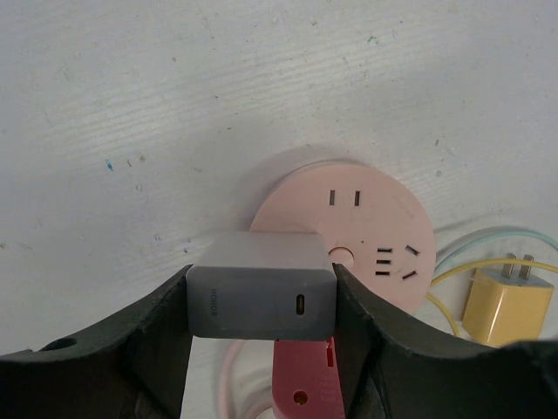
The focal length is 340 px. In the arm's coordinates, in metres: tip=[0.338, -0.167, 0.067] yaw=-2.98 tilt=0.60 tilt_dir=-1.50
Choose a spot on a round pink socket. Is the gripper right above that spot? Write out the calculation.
Round pink socket: at (372, 223)
Going straight down, the gripper lands at: (265, 268)
Offset right in the image ≈ 0.055 m
Offset up in the image ≈ 0.012 m
Image right, in the arm's axes = (cos(yaw), sin(yaw)) = (cos(-2.98), sin(-2.98)) = (-0.987, -0.161)
Image up, in the arm's axes = (-sin(yaw), cos(yaw)) = (0.161, -0.987)
Move = offset right × image right + offset up × image up = 0.055 × (-0.987, -0.161) + 0.012 × (0.161, -0.987) = (-0.052, -0.021) m
Target = tip + move = (0.338, -0.167) + (-0.052, -0.021) = (0.286, -0.188) m
Distance to move = √((-0.052)² + (-0.021)²) = 0.056 m
Lined up (within 0.02 m)? 0.056 ≥ 0.02, so no
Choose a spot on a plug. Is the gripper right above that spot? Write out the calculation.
Plug: at (508, 303)
Going straight down, the gripper lands at: (265, 268)
Offset right in the image ≈ 0.147 m
Offset up in the image ≈ -0.041 m
Image right, in the arm's axes = (cos(yaw), sin(yaw)) = (cos(-2.98), sin(-2.98)) = (-0.987, -0.161)
Image up, in the arm's axes = (-sin(yaw), cos(yaw)) = (0.161, -0.987)
Move = offset right × image right + offset up × image up = 0.147 × (-0.987, -0.161) + (-0.041) × (0.161, -0.987) = (-0.152, 0.017) m
Target = tip + move = (0.338, -0.167) + (-0.152, 0.017) = (0.186, -0.150) m
Distance to move = √((-0.152)² + 0.017²) = 0.153 m
Lined up (within 0.02 m)? 0.153 ≥ 0.02, so no
